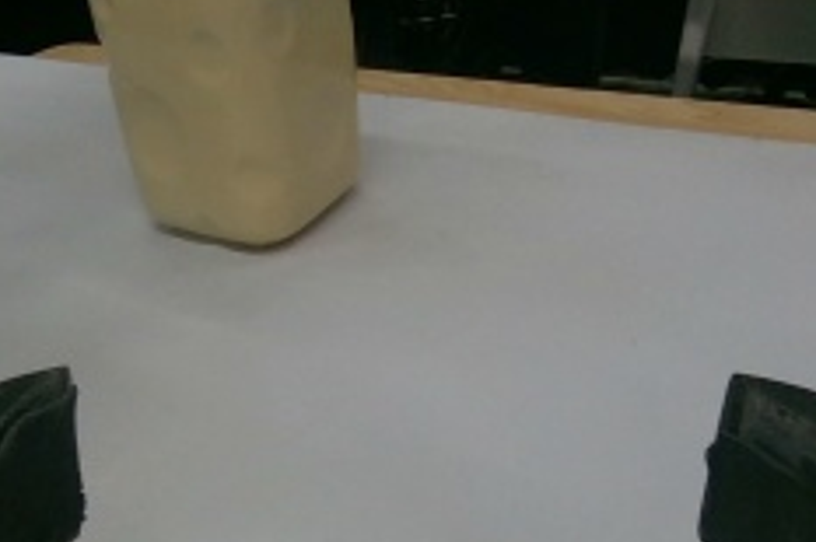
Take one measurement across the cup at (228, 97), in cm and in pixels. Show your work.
Actual span ≈ 9.8 cm
Edges: (118, 102), (356, 92)
Apparent span = sqrt((356 - 118)^2 + (102 - 92)^2) = 238 px
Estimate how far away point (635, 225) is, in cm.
30.9
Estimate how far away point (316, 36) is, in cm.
28.9
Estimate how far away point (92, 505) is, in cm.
22.1
